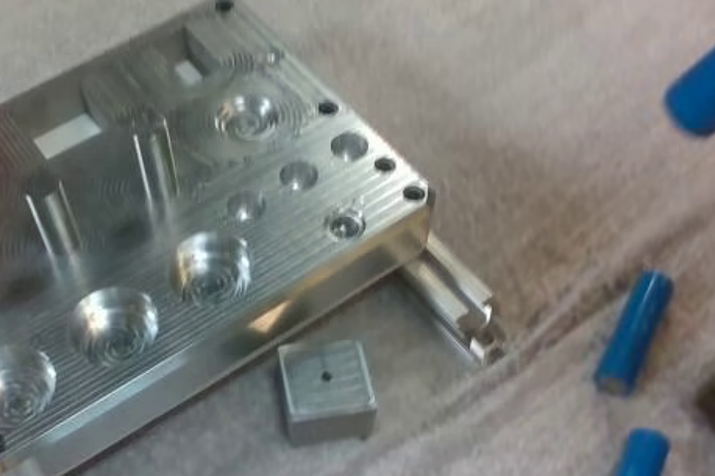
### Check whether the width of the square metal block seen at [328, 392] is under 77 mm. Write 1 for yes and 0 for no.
1

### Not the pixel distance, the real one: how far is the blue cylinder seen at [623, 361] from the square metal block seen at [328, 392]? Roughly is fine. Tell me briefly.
141 mm

